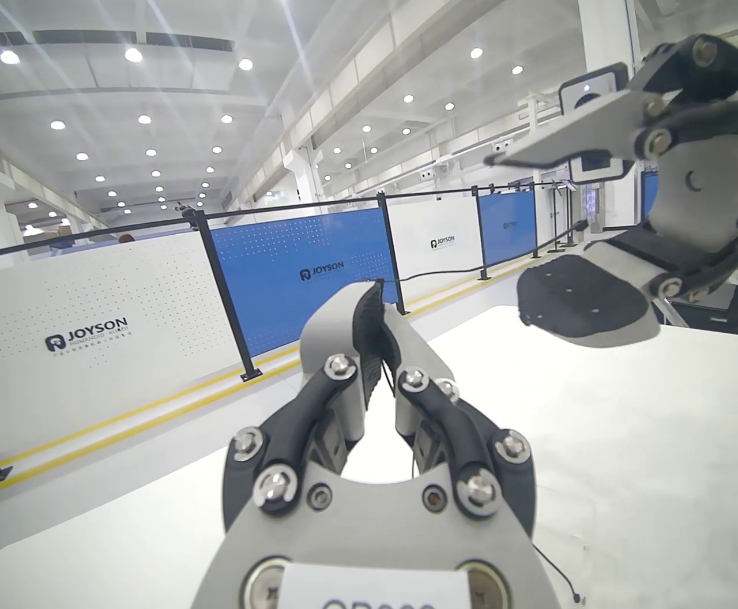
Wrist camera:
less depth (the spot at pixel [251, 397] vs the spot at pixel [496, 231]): spot at pixel [251, 397]
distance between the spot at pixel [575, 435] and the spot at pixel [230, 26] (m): 5.06
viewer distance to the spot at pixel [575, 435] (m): 0.30
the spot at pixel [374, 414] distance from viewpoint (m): 0.40
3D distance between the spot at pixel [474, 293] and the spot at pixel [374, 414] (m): 2.78
